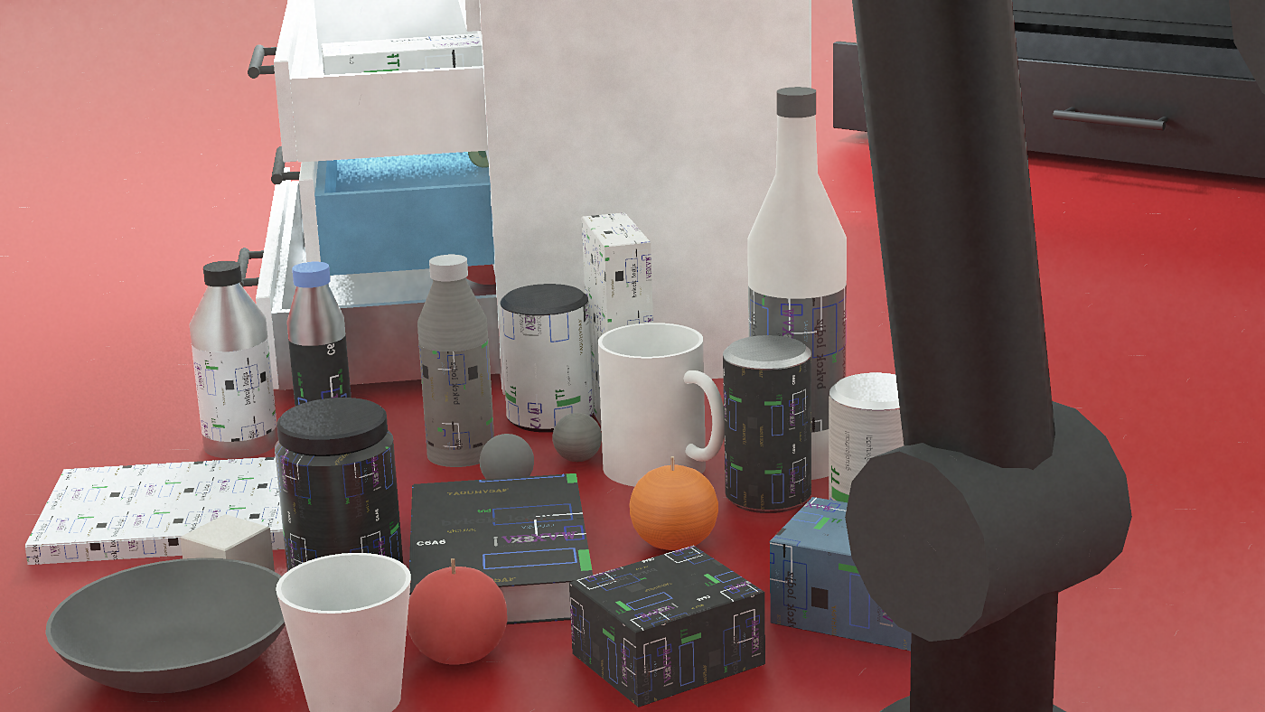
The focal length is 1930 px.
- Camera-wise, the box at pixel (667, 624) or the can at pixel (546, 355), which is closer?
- The box.
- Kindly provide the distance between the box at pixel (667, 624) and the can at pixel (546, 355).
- Approximately 0.45 m.
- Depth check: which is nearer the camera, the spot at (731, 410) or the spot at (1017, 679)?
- The spot at (1017, 679).
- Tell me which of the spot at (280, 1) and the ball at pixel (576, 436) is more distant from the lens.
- The spot at (280, 1).
